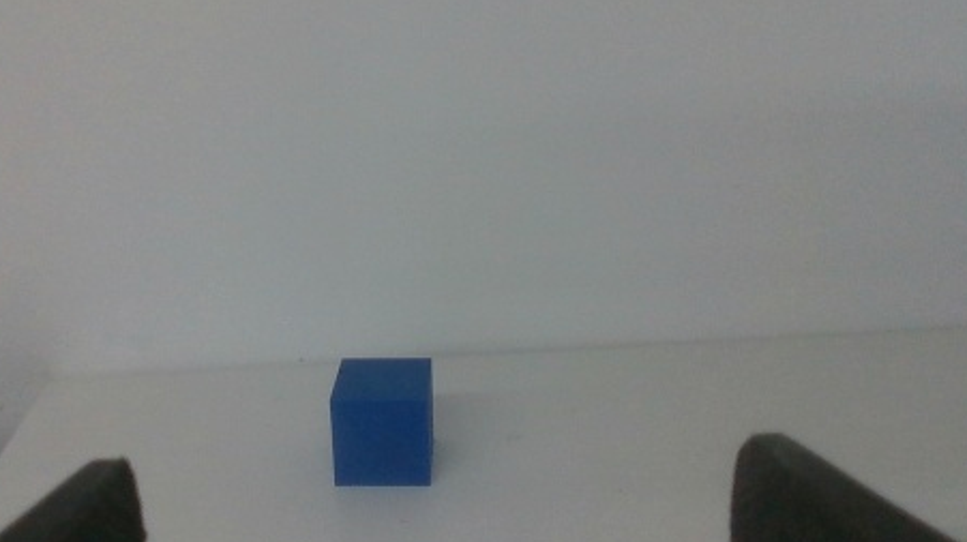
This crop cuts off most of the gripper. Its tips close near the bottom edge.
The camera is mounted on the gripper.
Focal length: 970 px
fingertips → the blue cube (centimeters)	38.5
